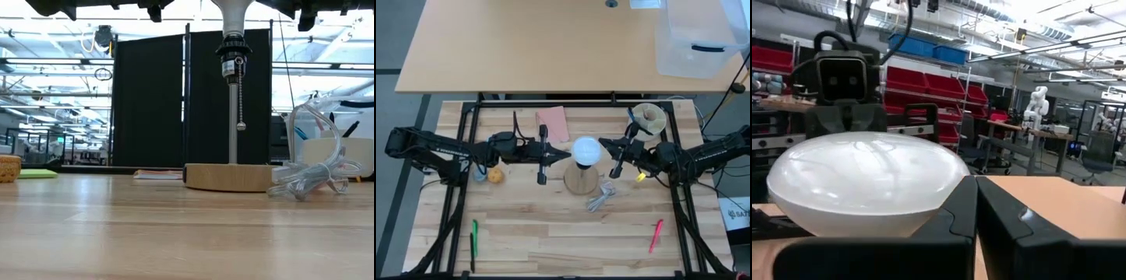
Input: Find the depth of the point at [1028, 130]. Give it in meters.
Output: Roughly 3.303 meters.
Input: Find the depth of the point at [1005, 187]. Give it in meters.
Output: Roughly 1.088 meters.
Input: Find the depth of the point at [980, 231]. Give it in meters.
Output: Roughly 0.088 meters.
